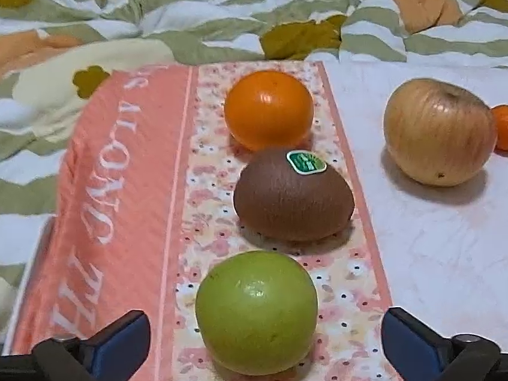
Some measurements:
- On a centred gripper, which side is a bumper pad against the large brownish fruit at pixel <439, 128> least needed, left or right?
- left
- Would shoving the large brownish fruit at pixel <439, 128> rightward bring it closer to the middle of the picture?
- no
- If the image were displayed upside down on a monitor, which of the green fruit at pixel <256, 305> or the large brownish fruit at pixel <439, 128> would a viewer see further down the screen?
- the large brownish fruit
